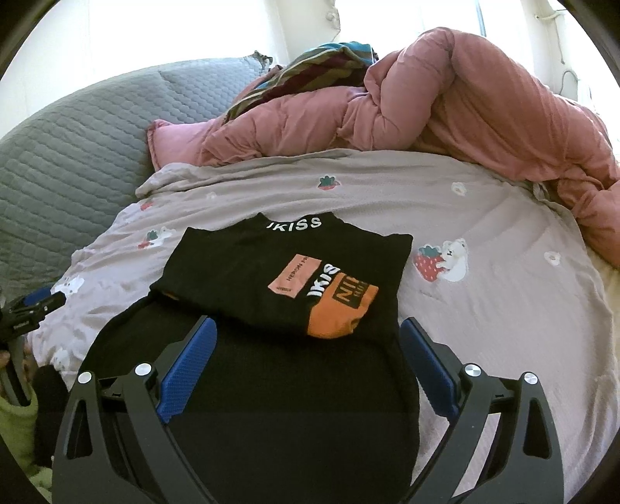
Query: How far is the bedsheet seen at (484, 322) from where the picture was taken (cm)?
Result: approx. 20cm
Query: In the actual world, the bedsheet seen at (484, 322) is how far from pixel (303, 335) (cm)?
Result: approx. 20cm
Query: Which of pixel (244, 375) and the black T-shirt seen at (271, 330) is the camera farther from?
Result: the black T-shirt seen at (271, 330)
